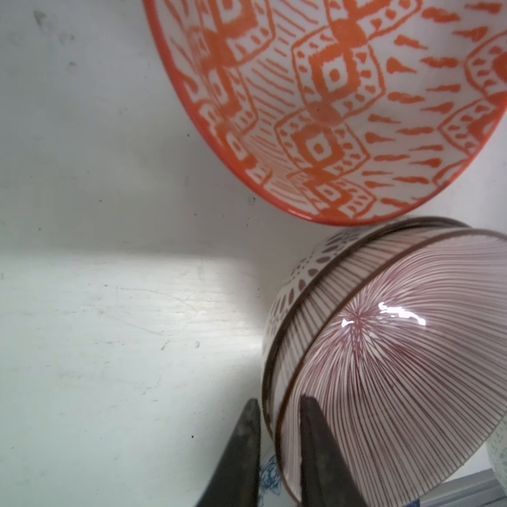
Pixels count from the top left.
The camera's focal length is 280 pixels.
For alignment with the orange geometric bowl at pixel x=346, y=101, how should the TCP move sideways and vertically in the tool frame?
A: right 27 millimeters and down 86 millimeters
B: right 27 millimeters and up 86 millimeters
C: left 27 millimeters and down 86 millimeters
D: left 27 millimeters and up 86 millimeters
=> B
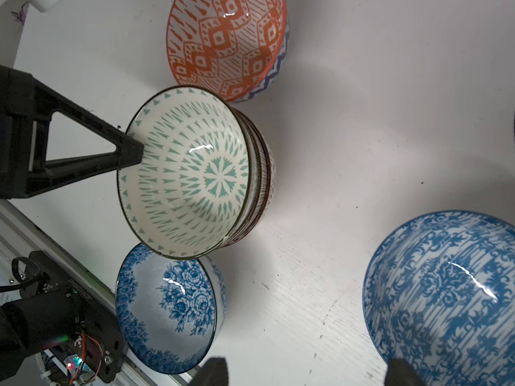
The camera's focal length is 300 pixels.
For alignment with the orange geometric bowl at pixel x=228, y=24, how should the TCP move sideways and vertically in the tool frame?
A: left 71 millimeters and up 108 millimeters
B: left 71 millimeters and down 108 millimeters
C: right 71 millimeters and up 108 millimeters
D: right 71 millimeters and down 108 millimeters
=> A
